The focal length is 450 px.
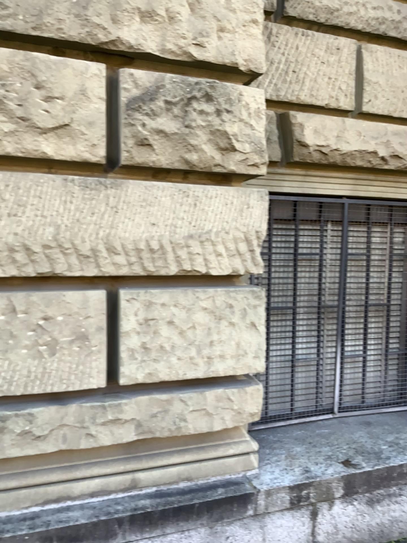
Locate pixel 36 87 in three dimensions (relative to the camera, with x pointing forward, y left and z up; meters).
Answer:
(1.91, 0.70, 0.75)

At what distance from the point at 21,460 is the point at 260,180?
182cm

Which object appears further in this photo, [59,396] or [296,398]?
[296,398]

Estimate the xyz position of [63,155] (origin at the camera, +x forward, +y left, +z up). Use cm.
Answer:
(199, 61, 49)

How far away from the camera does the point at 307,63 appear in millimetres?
2781

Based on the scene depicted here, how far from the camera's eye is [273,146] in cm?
275

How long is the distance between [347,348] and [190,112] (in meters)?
2.11

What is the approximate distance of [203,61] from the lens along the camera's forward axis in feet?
7.22

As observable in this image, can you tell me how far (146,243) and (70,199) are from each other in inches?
15.3

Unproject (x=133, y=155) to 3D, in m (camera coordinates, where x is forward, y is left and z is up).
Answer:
(2.07, 0.32, 0.51)

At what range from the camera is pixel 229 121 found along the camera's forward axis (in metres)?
2.18

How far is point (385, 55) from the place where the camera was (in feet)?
9.87

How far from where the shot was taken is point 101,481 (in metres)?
2.14

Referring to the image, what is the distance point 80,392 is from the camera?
205cm

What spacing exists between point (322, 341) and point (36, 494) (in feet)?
6.75

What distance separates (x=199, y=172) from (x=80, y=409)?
4.04 feet

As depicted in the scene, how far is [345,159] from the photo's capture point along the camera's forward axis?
2867 mm

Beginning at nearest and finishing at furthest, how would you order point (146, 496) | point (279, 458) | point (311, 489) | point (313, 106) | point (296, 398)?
point (146, 496), point (311, 489), point (279, 458), point (313, 106), point (296, 398)

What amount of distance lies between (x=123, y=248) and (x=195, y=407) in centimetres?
84

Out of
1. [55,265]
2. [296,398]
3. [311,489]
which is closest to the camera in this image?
[55,265]

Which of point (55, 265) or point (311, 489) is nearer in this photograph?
point (55, 265)

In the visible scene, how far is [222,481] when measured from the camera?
7.46 feet

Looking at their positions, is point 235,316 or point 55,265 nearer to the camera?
point 55,265
